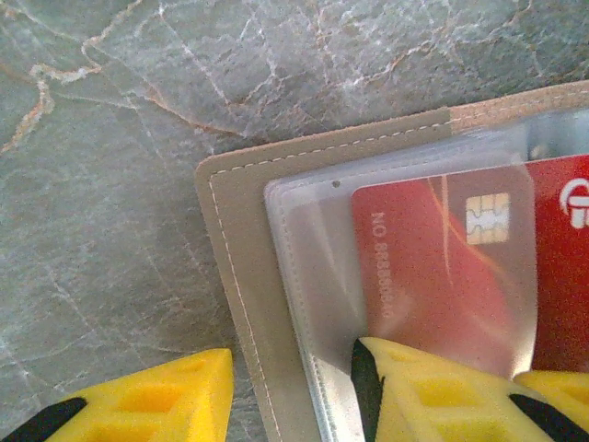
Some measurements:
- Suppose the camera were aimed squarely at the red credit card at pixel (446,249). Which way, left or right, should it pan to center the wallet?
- Left
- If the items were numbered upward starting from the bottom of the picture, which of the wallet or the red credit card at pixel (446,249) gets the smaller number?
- The red credit card
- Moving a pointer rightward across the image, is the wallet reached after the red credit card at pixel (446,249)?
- No
